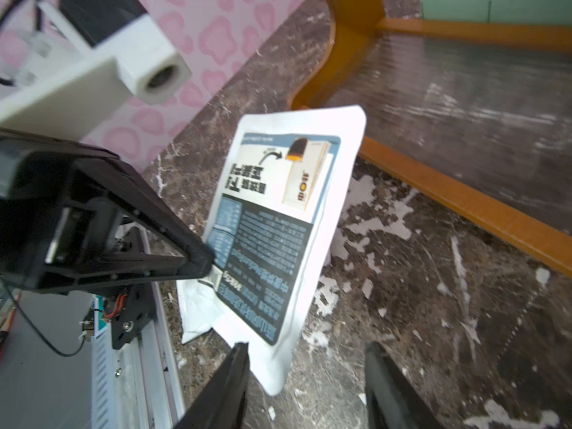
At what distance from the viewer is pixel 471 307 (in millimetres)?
169

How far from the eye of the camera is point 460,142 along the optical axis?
0.226m

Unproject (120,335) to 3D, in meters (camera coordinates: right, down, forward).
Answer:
(-0.221, 0.152, 0.348)

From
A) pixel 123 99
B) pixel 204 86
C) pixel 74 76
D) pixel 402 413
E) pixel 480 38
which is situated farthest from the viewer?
pixel 204 86

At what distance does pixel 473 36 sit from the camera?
0.838 ft

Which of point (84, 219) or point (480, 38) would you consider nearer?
point (84, 219)

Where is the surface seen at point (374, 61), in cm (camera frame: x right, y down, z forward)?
(12.8, -20.4, 34.3)

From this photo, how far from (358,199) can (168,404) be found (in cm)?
28.8

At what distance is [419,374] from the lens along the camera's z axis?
0.168m

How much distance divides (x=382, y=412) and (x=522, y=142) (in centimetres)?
24.2

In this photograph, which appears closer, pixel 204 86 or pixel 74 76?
pixel 74 76

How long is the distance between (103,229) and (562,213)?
294mm

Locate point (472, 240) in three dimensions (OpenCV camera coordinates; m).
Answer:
(0.152, 0.019, 0.187)

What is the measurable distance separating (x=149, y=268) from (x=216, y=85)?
1.956 ft

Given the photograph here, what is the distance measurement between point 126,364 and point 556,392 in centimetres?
41.4

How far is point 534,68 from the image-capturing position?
0.217m

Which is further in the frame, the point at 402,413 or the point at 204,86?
the point at 204,86

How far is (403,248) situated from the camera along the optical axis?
0.697 ft

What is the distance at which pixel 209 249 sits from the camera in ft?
0.493

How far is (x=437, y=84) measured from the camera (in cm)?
27.0

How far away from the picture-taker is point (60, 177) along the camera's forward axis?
4.33 inches

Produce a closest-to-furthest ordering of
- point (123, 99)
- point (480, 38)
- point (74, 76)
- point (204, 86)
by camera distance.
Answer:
1. point (74, 76)
2. point (123, 99)
3. point (480, 38)
4. point (204, 86)

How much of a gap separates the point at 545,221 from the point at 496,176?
4.7 cm
